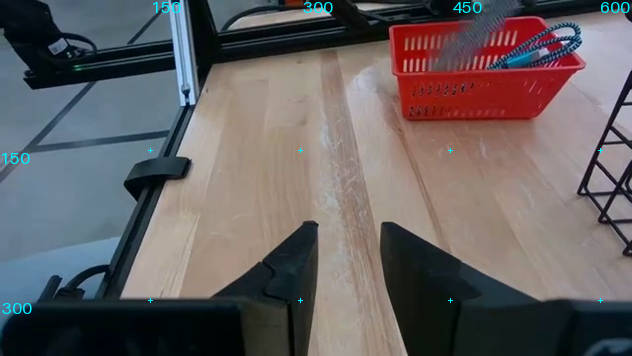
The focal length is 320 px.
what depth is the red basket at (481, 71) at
Approx. 27.2 cm
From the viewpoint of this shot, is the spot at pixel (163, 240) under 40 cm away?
Yes
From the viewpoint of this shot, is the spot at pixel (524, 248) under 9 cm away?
No
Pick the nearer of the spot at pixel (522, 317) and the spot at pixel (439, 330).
The spot at pixel (522, 317)
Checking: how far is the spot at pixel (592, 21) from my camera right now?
Approx. 43.6 cm
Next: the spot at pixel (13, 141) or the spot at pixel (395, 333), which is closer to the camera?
The spot at pixel (395, 333)
